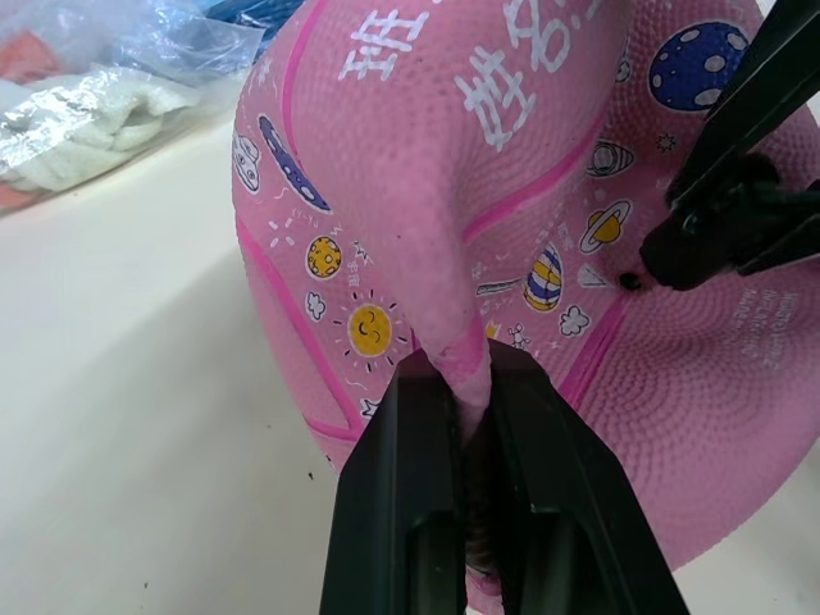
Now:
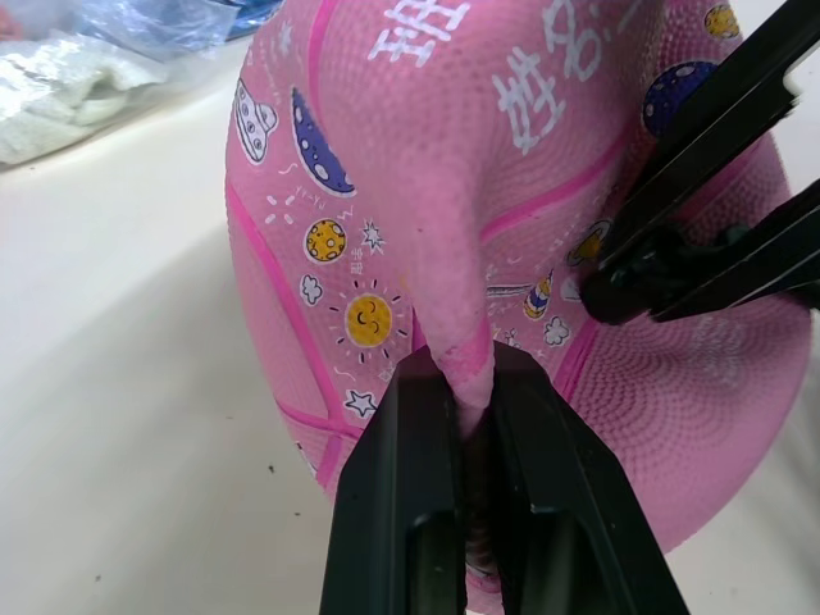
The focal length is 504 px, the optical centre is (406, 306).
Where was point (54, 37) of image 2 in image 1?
[94, 70]
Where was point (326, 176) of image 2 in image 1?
moved
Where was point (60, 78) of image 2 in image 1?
[100, 107]
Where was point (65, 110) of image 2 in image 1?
[105, 137]
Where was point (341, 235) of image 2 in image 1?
moved
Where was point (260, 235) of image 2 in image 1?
moved
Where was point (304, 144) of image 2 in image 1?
moved
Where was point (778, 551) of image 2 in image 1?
out of view
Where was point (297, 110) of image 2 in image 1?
moved
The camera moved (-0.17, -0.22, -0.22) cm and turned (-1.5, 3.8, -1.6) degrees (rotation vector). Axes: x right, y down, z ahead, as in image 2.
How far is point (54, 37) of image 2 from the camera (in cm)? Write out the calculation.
Same point in image 1: (94, 70)
Lens distortion: small
Corrected for the turn = (94, 70) rotated by (1.5, -3.8, 1.6) degrees = (49, 33)
Shift in x = 49 - 54 = -5 px, too small to triangulate
Estimated depth ≈ 34.3 cm
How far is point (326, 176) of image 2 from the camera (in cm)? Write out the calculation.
Same point in image 1: it moved, so can't triangulate
Estimated depth ≈ 10.0 cm
